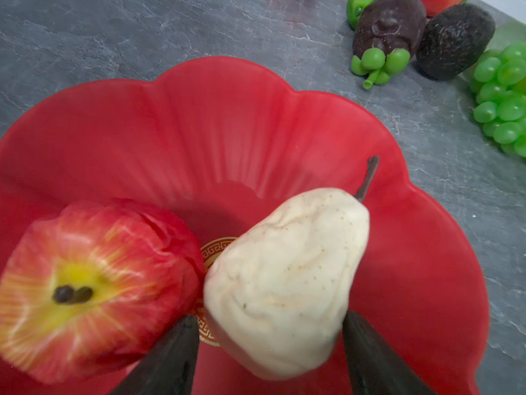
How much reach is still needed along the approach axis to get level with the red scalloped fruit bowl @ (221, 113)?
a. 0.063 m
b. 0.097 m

b

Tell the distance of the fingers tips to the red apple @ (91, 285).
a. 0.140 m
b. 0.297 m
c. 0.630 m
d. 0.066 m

d

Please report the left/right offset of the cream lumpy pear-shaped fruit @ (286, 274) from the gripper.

0.007 m right

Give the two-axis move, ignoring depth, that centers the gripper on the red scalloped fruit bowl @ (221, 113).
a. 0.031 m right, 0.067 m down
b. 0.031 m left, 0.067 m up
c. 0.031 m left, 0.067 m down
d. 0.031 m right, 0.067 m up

b

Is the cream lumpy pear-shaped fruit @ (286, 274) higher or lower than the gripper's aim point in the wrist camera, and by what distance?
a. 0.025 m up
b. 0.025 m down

a

